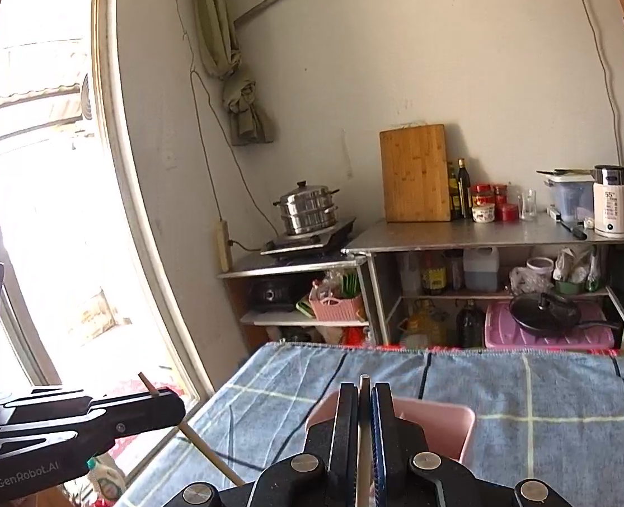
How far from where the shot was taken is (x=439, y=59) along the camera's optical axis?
1299 mm

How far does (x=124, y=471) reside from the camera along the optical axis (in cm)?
116.2

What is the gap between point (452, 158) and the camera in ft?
4.636

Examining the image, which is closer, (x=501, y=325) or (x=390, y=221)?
(x=501, y=325)

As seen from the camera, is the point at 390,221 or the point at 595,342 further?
the point at 390,221

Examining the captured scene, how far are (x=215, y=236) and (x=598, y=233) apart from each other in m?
1.562

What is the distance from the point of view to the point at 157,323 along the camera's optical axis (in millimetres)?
1430

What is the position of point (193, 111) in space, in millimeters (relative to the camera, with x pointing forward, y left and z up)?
(1471, 571, 684)

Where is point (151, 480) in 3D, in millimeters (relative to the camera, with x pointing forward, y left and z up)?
(404, 265, -331)

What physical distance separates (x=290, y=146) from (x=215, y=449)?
61.58 inches

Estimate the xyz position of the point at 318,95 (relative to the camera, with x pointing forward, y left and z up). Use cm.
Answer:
(161.0, -0.8, 79.9)

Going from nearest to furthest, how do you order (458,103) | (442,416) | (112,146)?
(442,416) → (112,146) → (458,103)

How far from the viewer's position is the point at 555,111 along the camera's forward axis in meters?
1.118

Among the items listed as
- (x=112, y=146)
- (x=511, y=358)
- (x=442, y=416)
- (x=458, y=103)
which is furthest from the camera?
(x=458, y=103)

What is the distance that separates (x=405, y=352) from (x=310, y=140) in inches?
53.59

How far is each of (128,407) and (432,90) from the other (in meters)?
1.591

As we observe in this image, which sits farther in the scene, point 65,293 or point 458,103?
point 65,293

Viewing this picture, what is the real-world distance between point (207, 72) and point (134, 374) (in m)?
2.094

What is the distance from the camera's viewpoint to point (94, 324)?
337.8cm

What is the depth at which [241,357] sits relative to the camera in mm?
1662

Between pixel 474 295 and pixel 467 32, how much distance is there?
3.975 ft

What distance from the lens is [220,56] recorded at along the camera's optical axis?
1478mm

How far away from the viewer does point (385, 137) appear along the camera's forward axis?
1.509 m
